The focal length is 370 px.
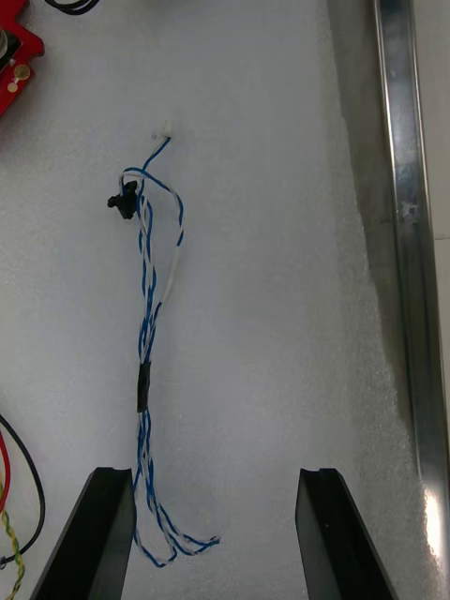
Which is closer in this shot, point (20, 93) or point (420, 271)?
point (420, 271)

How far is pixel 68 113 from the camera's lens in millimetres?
144

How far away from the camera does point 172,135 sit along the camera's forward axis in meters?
0.144

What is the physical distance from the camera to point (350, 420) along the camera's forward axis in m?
0.149

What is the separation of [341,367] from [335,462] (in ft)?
0.131

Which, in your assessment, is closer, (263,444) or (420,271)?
(420,271)

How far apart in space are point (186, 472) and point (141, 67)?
16.3 cm

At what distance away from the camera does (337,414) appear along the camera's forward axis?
0.149 meters

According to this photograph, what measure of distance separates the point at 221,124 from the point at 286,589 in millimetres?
193

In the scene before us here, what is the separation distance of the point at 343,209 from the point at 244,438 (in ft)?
0.326

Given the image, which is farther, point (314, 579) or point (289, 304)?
point (289, 304)

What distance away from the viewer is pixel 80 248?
0.148 metres

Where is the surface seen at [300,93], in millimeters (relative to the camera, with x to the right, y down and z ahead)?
(32, -79, 141)

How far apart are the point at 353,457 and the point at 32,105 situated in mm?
191

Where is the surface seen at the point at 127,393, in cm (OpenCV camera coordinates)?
(-3.6, 3.8, 15.1)

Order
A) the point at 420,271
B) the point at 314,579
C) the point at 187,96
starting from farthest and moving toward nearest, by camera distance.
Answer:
the point at 187,96 → the point at 420,271 → the point at 314,579

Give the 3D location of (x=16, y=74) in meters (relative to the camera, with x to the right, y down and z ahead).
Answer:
(-0.075, -0.084, 0.137)

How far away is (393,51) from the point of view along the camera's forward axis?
0.115 meters

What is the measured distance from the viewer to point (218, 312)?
0.148 m

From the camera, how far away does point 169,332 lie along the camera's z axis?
0.488 ft

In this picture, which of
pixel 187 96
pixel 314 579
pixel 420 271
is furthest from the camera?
pixel 187 96

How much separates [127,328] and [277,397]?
6.6 cm

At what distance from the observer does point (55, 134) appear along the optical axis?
14.5cm
